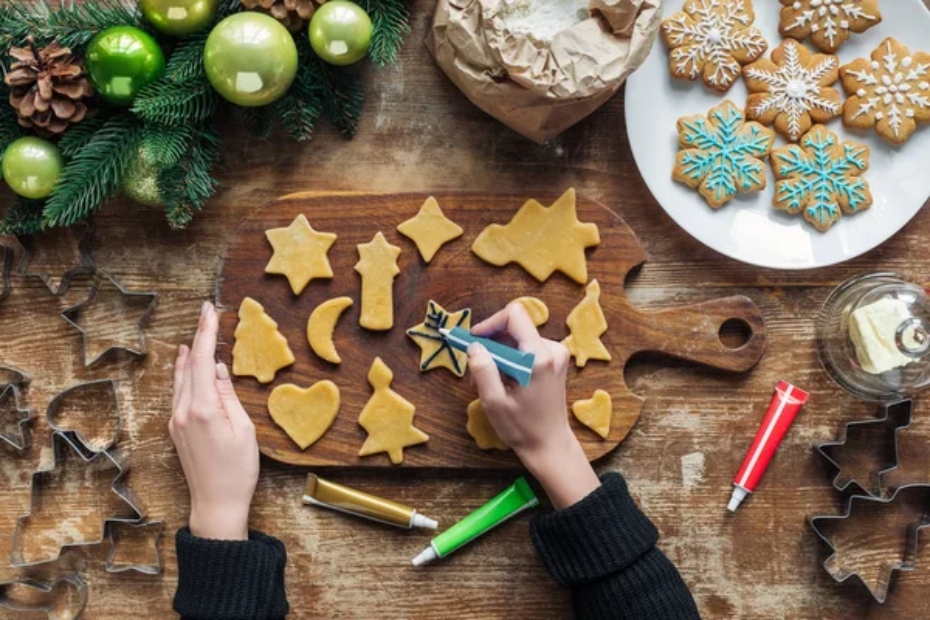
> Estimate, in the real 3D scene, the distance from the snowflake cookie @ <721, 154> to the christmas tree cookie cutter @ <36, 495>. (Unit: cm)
Roughly 57.2 centimetres in a straight line.
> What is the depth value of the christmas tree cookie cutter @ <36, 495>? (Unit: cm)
The christmas tree cookie cutter @ <36, 495> sits about 91.1 centimetres away.
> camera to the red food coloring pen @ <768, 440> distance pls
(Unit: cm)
The depth is 91.6 centimetres.
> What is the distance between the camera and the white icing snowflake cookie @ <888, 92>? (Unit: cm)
Close to 90.3 centimetres.
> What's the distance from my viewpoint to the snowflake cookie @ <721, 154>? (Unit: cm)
The camera is 90.2 centimetres from the snowflake cookie @ <721, 154>.
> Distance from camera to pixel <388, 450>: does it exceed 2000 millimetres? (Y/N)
N
